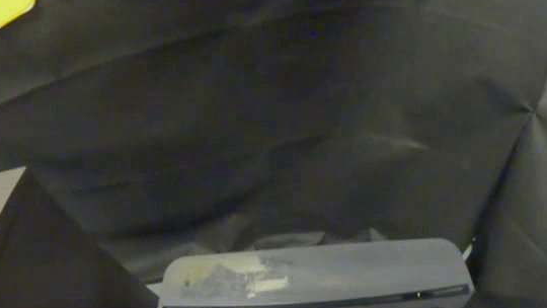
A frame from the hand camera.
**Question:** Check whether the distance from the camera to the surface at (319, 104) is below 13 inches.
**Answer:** No.

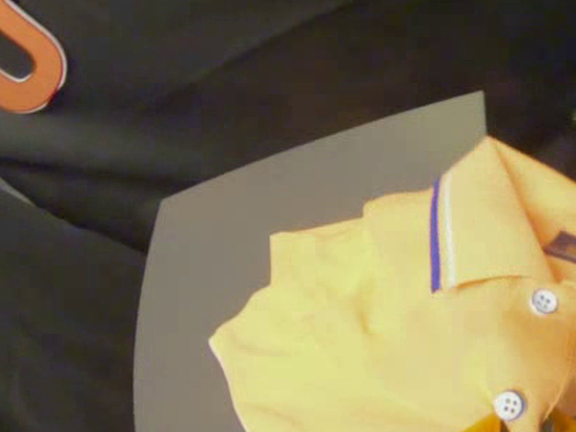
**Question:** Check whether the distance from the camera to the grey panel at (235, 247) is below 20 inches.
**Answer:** Yes.

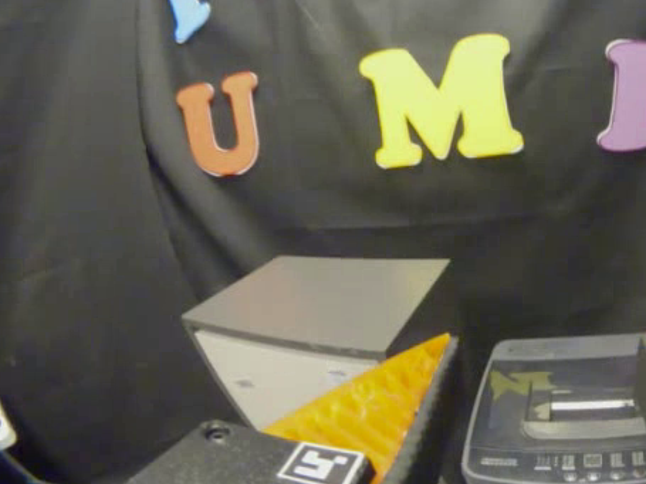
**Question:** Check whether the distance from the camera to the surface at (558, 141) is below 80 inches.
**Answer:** Yes.

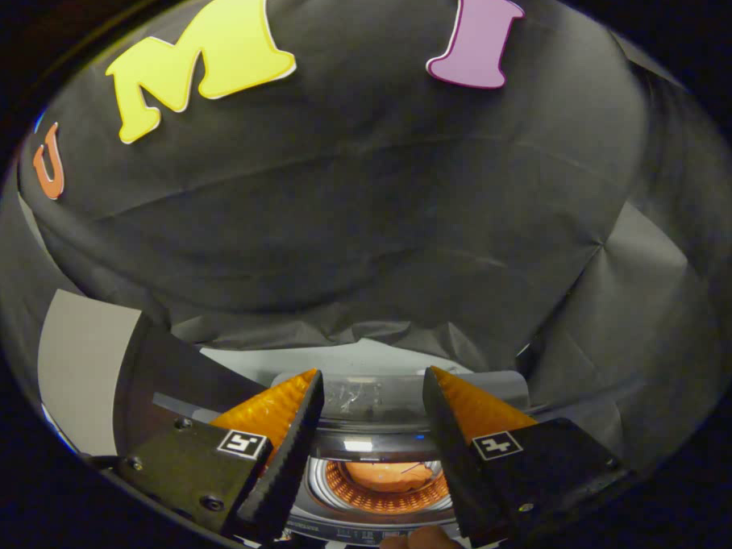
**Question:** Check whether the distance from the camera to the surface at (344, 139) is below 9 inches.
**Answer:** No.

